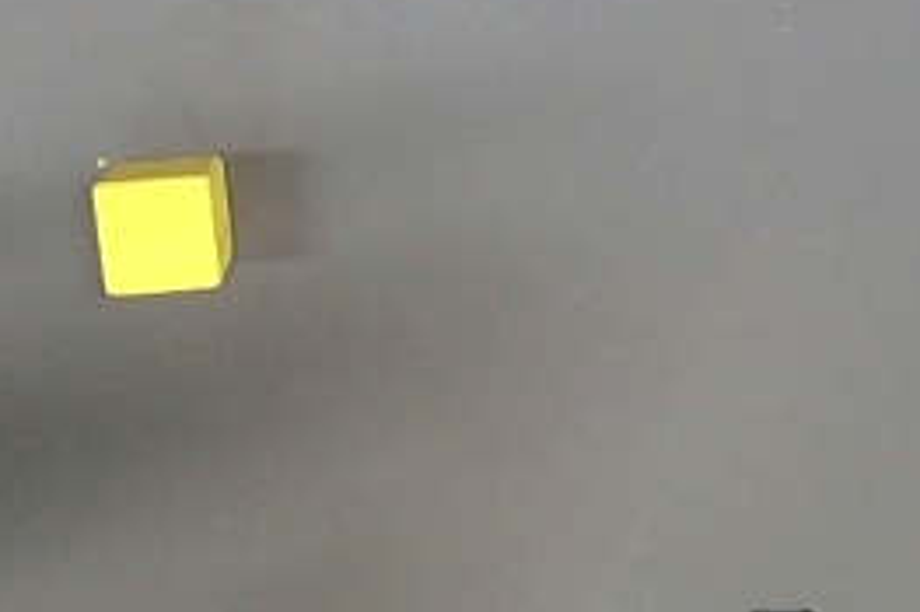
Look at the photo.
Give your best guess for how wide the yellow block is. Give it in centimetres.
About 5.3 cm

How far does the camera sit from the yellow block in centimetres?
About 55.7 cm

